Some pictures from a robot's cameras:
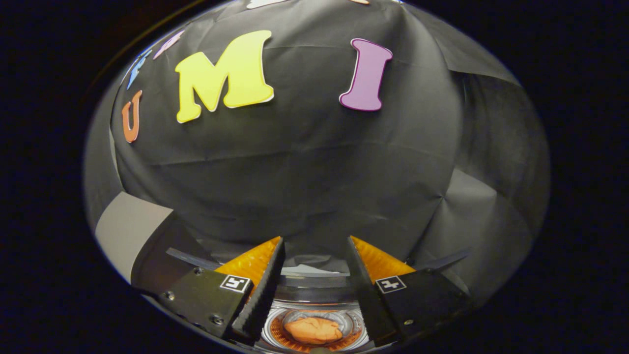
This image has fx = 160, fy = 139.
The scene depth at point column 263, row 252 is 0.113 m.
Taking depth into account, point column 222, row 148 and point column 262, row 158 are 0.143 m apart.
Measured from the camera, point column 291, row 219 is 0.616 m away.
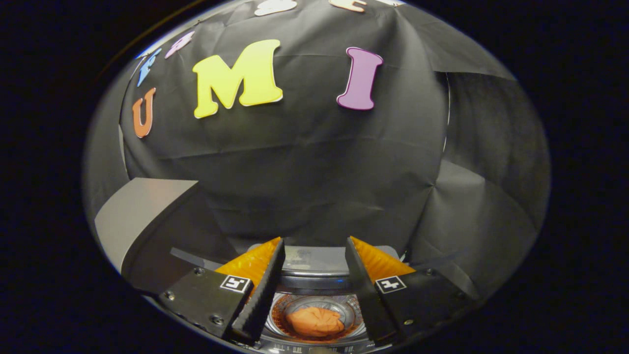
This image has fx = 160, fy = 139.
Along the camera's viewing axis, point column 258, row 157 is 0.543 m out.
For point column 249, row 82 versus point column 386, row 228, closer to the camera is point column 249, row 82.
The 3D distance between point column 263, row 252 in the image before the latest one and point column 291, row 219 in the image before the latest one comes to 0.520 m.
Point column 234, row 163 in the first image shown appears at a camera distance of 0.460 m.
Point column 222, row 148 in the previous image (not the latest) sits 0.426 m from the camera.
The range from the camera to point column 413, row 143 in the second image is 0.483 m.
